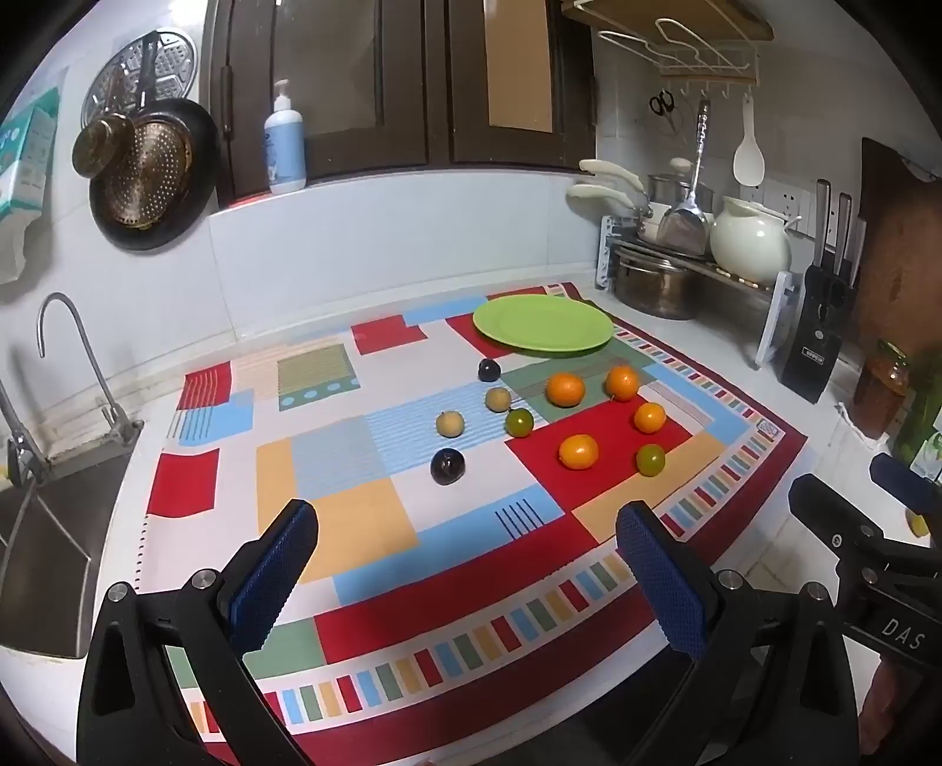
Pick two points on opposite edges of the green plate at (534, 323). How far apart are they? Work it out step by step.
Physical size ~ 22.0 cm
Opposite edges: (473, 317), (612, 329)
Size in the image = sqrt((612 - 473)**2 + (329 - 317)**2) = 140 px
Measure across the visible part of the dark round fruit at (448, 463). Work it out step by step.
Physical size ~ 3.1 cm
Opposite edges: (448, 448), (448, 484)
Size in the image = 484 - 448 = 36 px
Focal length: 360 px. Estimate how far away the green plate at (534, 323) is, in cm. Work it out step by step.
Distance from the camera = focal length * physical size / size in the image = 360 * 22.0 / 140 = 56.6 cm
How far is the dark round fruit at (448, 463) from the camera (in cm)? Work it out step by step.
Distance from the camera = focal length * physical size / size in the image = 360 * 3.1 / 36 = 31.0 cm
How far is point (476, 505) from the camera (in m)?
0.288
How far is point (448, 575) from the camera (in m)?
0.235
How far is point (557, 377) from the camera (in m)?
0.387
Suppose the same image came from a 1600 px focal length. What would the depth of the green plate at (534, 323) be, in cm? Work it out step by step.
Distance from the camera = focal length * physical size / size in the image = 1600 * 22.0 / 140 = 251.4 cm
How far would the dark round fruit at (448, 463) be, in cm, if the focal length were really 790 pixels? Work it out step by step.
Distance from the camera = focal length * physical size / size in the image = 790 * 3.1 / 36 = 68.0 cm
